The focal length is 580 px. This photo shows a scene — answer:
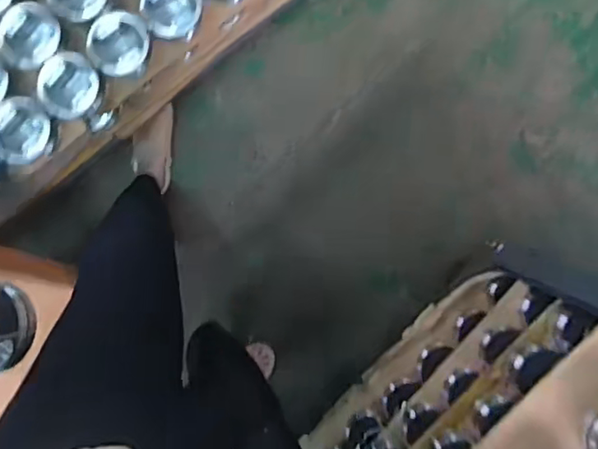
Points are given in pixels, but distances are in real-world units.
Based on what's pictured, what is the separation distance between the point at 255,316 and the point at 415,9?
0.852 metres

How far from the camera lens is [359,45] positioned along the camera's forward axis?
1450mm

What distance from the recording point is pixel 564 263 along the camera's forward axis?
51.89 inches

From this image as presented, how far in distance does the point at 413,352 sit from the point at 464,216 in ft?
1.322

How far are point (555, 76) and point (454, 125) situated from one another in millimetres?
274

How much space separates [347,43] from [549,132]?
54.7cm

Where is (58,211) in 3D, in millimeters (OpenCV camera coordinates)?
(-566, -33, 1305)

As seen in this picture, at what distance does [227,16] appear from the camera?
3.444 ft

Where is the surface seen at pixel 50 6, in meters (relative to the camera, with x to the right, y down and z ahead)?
(-0.410, -0.359, 0.874)

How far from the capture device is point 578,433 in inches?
36.07

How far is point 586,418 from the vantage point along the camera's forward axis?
913 millimetres

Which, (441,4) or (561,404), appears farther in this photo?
(441,4)

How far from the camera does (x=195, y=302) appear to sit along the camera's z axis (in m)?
1.348

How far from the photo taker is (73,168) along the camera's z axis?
3.647 ft

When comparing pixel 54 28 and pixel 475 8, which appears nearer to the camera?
pixel 54 28

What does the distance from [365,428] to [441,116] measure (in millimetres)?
752

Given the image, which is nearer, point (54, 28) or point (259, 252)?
point (54, 28)

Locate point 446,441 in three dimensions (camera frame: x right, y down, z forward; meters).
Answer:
(0.235, 0.349, 1.039)

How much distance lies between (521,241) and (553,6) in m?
0.579

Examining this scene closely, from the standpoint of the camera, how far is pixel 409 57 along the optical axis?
4.615 ft

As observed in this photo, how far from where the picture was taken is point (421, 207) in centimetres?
148.8
